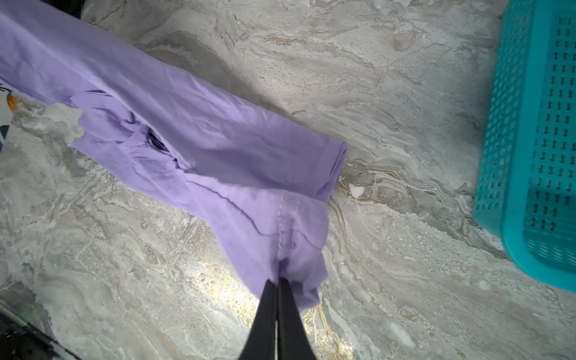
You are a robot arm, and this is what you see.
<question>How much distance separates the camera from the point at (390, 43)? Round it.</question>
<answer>31 cm</answer>
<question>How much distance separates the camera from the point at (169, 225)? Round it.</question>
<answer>35 cm</answer>
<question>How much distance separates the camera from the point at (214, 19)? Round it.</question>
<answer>39 cm</answer>
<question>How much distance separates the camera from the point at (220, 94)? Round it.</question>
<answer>33 cm</answer>
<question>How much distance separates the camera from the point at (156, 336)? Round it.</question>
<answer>33 cm</answer>
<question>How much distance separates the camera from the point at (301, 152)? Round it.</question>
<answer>31 cm</answer>
